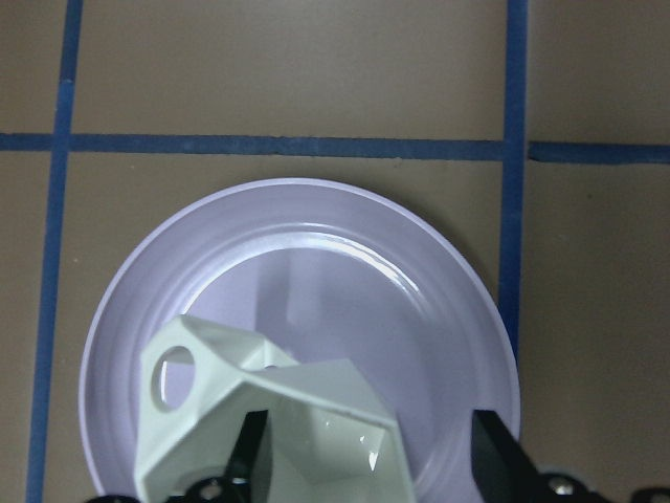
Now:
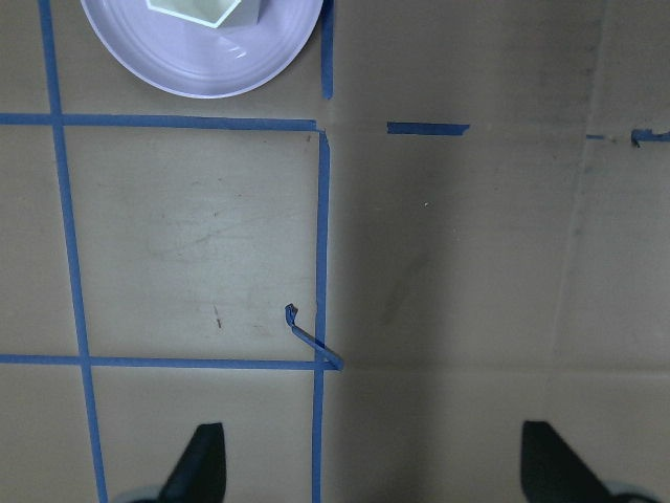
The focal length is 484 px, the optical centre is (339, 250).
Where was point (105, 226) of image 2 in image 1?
out of view
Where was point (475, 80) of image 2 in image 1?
out of view
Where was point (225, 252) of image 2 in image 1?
out of view
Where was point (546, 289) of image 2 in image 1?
out of view
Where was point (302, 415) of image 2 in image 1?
out of view
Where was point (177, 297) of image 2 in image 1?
out of view
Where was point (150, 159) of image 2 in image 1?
out of view
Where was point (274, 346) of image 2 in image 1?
out of view
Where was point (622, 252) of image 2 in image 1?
out of view
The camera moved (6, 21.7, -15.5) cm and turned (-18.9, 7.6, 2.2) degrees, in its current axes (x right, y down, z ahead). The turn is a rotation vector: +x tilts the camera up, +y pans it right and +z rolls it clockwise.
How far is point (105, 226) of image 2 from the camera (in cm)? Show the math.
Same point in image 1: out of view, so can't triangulate
Depth by eye ≈ 45.9 cm
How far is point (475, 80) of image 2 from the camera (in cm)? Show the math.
Same point in image 1: out of view, so can't triangulate
Depth by eye ≈ 42.7 cm
